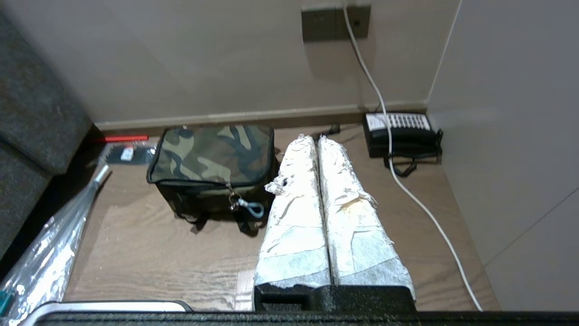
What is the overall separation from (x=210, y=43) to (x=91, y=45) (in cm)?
32.6

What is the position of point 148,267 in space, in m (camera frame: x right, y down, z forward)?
(-0.374, 0.271, 0.764)

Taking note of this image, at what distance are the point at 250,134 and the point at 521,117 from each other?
1.949 ft

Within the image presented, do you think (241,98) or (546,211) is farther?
(241,98)

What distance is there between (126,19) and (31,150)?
0.422m

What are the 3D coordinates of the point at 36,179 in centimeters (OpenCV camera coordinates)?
(-70.0, 4.1, 79.9)

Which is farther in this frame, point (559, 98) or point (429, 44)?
point (429, 44)

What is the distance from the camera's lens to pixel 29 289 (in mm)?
702

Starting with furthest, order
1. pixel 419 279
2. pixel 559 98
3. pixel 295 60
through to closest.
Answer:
pixel 295 60 → pixel 419 279 → pixel 559 98

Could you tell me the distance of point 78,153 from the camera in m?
1.026

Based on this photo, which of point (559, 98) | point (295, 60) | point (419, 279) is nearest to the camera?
point (559, 98)

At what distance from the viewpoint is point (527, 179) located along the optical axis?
1.754ft

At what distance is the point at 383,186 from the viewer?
33.73 inches

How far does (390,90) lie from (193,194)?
26.11 inches

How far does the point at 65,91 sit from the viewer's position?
2.869 feet

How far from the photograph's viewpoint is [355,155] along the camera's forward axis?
36.49 inches

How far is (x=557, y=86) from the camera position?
0.462m

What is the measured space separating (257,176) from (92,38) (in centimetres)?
58.2

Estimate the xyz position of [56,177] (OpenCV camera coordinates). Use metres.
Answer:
(-0.779, 0.044, 0.965)

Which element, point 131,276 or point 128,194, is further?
point 128,194

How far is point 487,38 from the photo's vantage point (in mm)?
624

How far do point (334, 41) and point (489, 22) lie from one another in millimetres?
352

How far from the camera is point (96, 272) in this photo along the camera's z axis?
76.8 cm
